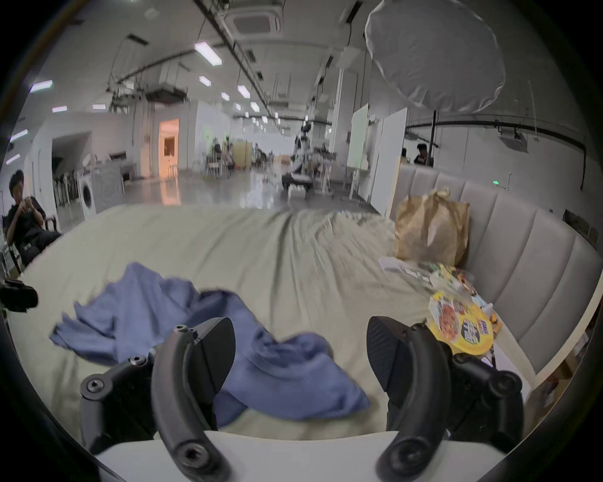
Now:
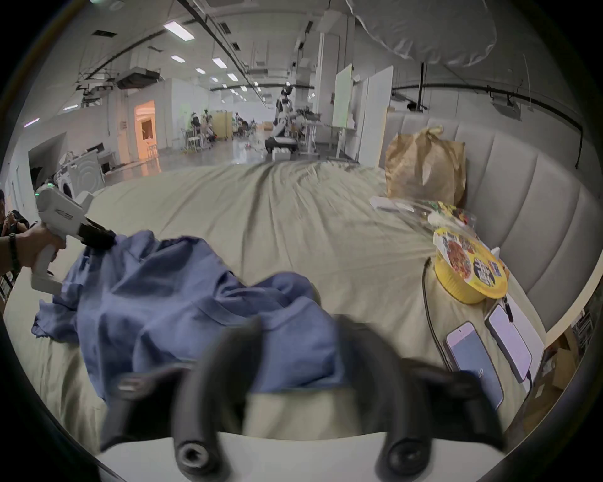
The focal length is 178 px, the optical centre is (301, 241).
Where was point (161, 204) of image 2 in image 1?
[189, 244]
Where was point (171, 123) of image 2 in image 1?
[193, 144]
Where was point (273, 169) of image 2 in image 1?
[292, 219]
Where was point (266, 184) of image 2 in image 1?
[287, 237]
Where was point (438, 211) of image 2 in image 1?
[438, 273]
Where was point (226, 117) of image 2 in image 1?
[246, 147]
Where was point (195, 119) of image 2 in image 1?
[217, 145]
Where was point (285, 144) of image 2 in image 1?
[301, 181]
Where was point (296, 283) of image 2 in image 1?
[316, 343]
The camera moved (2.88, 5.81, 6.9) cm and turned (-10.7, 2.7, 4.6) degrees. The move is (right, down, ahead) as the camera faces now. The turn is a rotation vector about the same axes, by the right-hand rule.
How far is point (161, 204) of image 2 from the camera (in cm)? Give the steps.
In image 1: (189, 244)
Lens distortion: too large to triangulate
Depth by eye ≈ 42.0 cm
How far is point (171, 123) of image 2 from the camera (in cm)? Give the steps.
In image 1: (193, 144)
Lens distortion: too large to triangulate
Depth by eye ≈ 421.8 cm
